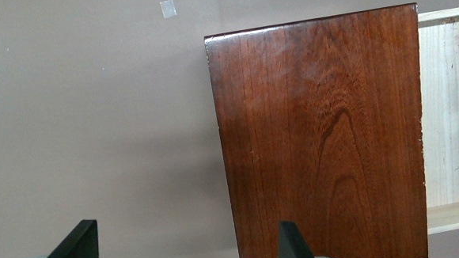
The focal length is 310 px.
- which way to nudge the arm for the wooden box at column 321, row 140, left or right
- Right, no doubt.
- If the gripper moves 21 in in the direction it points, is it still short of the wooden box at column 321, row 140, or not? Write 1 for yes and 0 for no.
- 0
